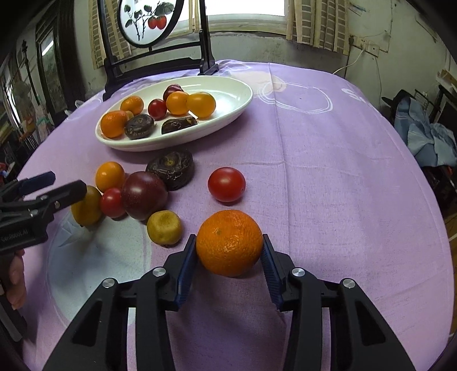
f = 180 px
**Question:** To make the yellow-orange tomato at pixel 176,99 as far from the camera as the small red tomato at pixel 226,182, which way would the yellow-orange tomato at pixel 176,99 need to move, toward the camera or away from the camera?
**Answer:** toward the camera

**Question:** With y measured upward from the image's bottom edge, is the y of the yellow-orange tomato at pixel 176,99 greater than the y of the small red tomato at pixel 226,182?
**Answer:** yes

